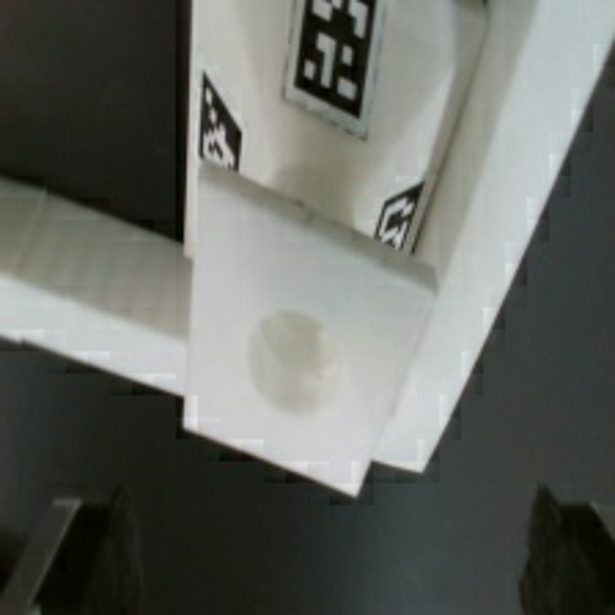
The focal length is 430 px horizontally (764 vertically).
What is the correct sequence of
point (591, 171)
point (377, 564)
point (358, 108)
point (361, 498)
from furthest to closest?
point (377, 564), point (361, 498), point (591, 171), point (358, 108)

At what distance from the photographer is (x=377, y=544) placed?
27.8cm

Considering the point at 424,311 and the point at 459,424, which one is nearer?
the point at 424,311

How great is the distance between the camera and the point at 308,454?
13.3cm

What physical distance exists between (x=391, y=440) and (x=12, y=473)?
0.253 metres

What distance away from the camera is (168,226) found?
184 mm

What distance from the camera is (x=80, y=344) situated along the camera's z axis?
6.86 inches

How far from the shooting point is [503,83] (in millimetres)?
115

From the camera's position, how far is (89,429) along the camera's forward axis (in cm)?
25.4

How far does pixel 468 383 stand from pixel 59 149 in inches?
7.37

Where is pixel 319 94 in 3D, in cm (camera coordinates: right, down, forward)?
(0.2, -3.5, 12.8)

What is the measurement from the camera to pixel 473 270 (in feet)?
0.453

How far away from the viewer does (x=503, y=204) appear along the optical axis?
5.01 inches

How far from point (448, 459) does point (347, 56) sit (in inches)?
6.00

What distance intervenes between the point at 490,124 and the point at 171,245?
127mm

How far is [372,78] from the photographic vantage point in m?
0.129

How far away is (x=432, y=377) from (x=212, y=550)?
197 millimetres

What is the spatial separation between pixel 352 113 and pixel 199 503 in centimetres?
19.9

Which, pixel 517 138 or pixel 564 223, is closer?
pixel 517 138

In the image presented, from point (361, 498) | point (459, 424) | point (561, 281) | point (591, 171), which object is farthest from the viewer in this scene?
point (361, 498)

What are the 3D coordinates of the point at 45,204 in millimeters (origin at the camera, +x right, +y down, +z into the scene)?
(-109, -23, 179)

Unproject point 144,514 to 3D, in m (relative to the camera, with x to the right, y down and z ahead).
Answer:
(-0.111, 0.079, 0.289)
